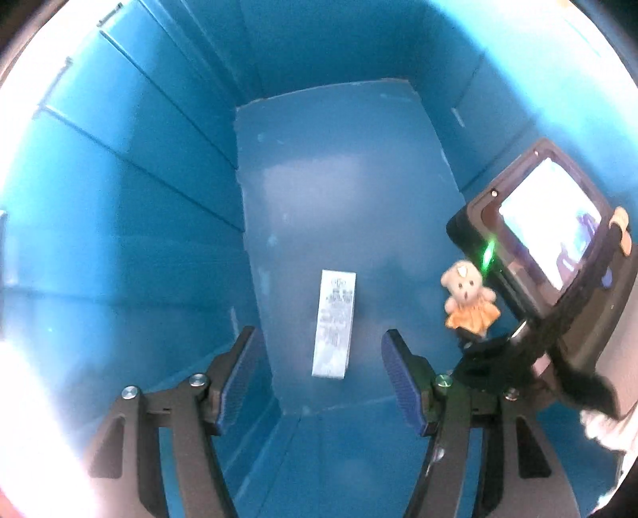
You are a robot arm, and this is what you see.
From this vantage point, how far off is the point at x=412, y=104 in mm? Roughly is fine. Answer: 327
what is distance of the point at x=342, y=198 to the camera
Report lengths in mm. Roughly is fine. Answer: 331
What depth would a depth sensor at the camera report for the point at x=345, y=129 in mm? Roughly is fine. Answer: 337
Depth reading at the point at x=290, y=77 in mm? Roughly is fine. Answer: 313
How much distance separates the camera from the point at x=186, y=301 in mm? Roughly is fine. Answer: 201
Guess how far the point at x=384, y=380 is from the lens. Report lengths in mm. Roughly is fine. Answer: 306
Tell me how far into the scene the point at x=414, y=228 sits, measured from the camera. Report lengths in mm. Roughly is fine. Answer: 316
